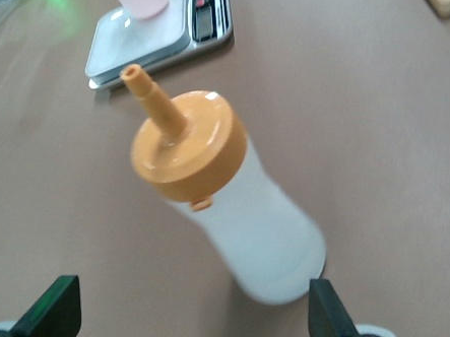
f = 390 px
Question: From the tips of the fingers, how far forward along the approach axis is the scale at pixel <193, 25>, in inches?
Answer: Roughly 13.9in.

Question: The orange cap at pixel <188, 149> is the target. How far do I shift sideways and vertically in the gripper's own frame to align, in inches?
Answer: 0.2in left; 2.2in up.

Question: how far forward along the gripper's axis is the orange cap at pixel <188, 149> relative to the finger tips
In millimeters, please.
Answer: Roughly 10mm.

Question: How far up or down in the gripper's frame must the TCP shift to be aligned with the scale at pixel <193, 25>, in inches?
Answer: 6.6in up.

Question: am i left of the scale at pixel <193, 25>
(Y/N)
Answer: N.

